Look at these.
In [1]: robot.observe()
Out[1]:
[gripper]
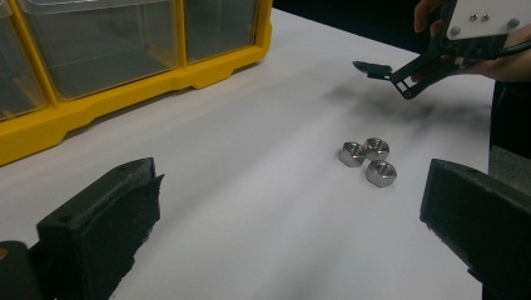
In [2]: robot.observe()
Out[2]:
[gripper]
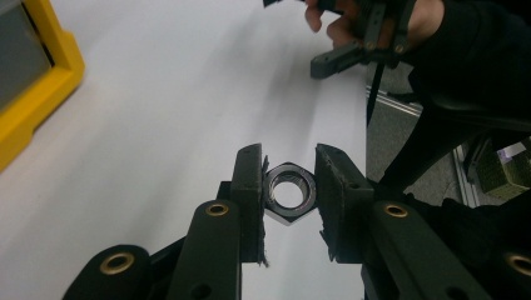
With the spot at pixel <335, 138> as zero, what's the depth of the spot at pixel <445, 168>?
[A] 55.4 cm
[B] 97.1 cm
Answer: [B]
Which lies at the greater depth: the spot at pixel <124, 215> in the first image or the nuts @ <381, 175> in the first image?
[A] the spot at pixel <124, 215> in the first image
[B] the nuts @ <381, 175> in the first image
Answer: [B]
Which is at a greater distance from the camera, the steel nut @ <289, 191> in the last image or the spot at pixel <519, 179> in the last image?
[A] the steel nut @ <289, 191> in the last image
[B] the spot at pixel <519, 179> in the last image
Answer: [B]
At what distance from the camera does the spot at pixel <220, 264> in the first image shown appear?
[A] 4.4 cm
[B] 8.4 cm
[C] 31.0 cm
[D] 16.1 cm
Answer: [D]
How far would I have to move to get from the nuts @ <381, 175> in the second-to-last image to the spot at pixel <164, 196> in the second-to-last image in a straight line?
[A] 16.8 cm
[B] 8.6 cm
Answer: [A]
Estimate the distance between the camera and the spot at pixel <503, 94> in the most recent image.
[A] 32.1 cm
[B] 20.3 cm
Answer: [A]
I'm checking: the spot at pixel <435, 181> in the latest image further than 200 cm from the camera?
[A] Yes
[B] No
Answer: [B]
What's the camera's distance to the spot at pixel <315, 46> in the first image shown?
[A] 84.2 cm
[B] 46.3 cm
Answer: [B]
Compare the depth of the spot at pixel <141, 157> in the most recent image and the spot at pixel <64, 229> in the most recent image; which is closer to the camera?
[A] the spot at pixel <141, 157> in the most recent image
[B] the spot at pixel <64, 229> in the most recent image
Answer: [B]
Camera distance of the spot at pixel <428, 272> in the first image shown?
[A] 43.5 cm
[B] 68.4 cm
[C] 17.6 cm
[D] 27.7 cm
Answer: [C]
